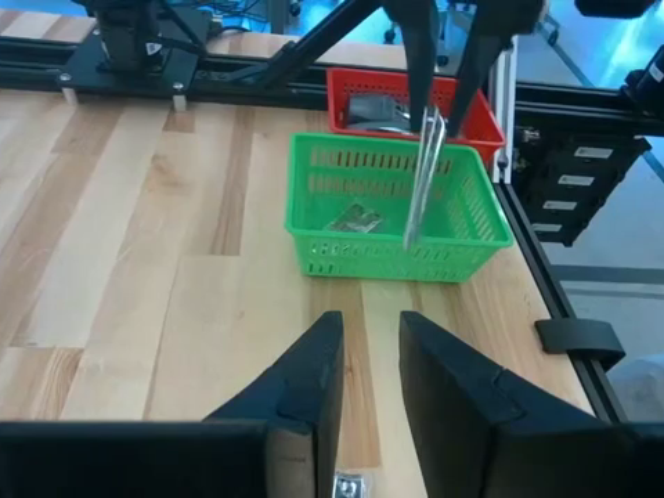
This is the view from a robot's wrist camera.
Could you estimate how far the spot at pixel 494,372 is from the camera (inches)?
About 2.8 in.
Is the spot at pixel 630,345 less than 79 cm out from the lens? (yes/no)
No.
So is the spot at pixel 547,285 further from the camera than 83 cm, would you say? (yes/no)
No.
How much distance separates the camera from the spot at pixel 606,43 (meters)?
About 3.046 m.
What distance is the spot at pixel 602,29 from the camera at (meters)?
About 3.238 m.
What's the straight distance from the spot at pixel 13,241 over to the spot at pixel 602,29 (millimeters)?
About 3989 mm.
